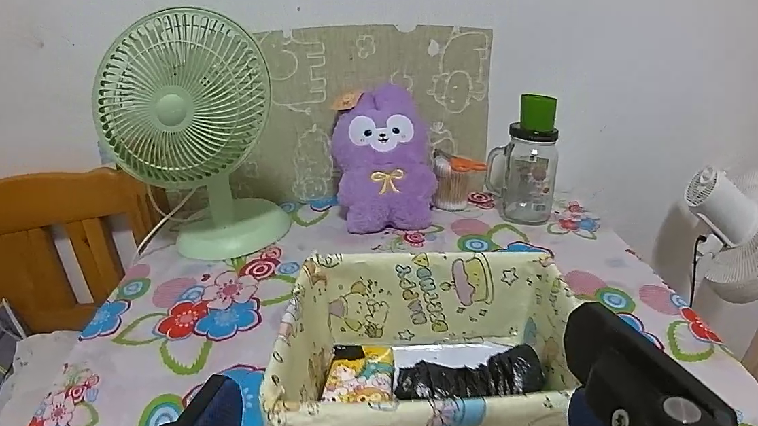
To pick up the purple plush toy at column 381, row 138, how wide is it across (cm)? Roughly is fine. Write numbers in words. twelve centimetres
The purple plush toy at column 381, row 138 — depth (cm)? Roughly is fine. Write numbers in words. fifty-five centimetres
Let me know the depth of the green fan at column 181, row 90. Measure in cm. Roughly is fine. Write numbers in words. thirty-six centimetres
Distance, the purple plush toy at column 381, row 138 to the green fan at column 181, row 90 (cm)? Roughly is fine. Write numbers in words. twenty-eight centimetres
